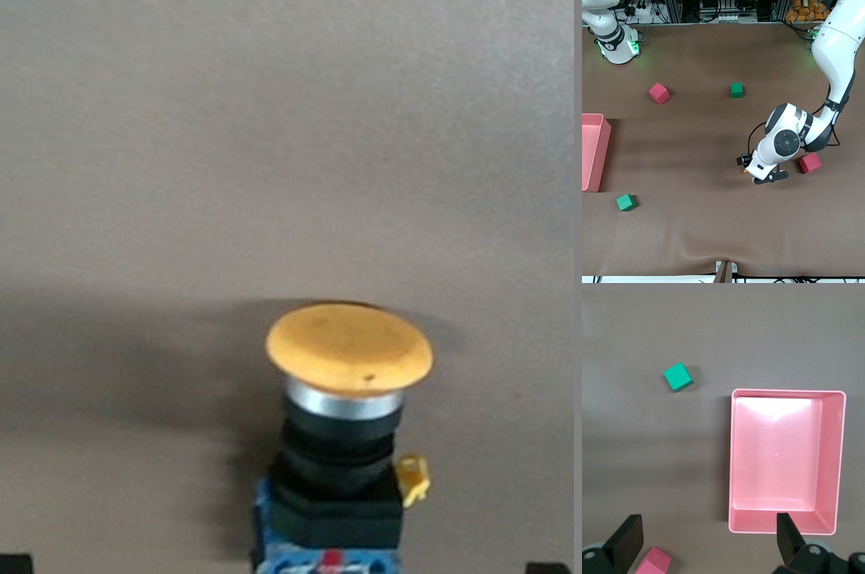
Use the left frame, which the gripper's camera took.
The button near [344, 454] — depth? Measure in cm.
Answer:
19.2 cm.
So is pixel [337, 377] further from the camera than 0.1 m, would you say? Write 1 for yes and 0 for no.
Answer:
1
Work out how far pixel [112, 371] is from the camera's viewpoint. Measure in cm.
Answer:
21.2 cm.
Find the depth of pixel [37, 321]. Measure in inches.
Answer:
8.1 in.
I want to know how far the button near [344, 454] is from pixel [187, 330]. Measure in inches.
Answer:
2.0 in.
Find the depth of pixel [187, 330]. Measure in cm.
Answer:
21.0 cm.
